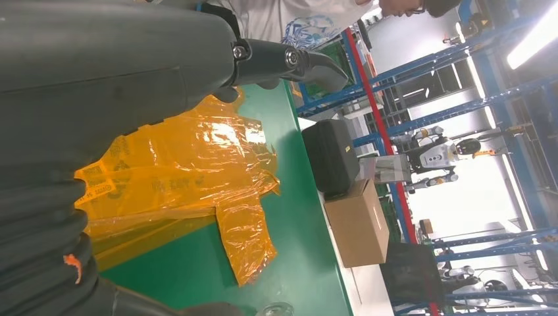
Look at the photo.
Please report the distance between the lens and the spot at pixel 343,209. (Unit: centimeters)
I'd say 82.0 cm.
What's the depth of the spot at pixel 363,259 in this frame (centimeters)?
Approximately 81.3 cm.
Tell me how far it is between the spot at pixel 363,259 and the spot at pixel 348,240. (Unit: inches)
Approximately 2.6 in.
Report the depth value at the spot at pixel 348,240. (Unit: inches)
Depth: 32.4 in.
